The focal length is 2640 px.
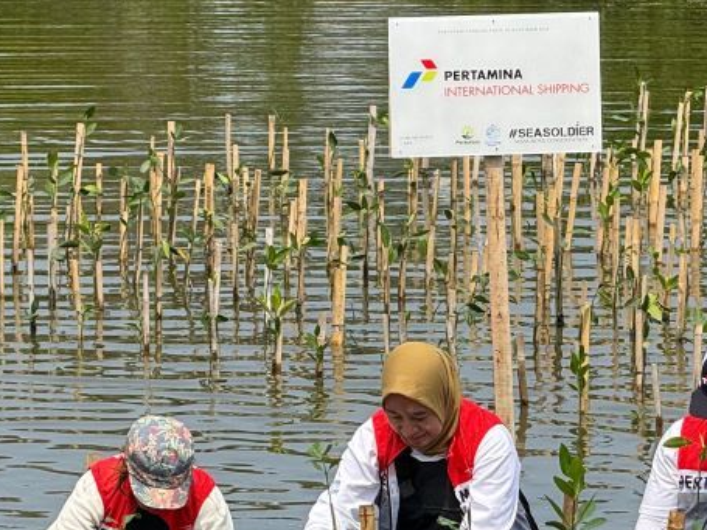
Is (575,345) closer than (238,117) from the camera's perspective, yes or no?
Yes

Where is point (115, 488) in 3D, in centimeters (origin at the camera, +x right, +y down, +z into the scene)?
(-81, 76, 906)

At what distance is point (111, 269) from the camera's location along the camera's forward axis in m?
15.8

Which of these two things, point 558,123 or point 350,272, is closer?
point 558,123

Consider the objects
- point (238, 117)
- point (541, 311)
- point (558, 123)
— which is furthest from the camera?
point (238, 117)

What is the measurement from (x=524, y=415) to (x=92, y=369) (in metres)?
2.36

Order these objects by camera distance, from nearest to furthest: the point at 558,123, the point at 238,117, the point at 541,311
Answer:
the point at 558,123 < the point at 541,311 < the point at 238,117

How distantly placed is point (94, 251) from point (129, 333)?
49 cm

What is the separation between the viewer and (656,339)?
14.0 metres

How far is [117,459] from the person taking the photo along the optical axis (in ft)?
29.8

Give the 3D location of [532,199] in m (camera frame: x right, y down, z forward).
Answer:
(1.18, -0.43, 17.38)

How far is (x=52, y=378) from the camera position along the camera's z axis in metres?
13.5

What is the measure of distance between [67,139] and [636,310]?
340 inches

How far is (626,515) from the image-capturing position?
1132 cm

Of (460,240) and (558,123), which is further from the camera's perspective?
(460,240)

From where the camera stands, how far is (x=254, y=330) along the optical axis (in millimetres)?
14490

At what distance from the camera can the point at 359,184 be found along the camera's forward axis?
14791 mm

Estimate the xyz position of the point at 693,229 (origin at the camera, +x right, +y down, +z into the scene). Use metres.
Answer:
(1.81, -0.19, 13.97)

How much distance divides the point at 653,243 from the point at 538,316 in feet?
2.47

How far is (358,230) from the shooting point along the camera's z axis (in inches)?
653

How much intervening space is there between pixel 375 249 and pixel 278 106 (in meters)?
7.26

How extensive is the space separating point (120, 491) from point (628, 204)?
8790 millimetres

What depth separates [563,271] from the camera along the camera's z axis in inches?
560
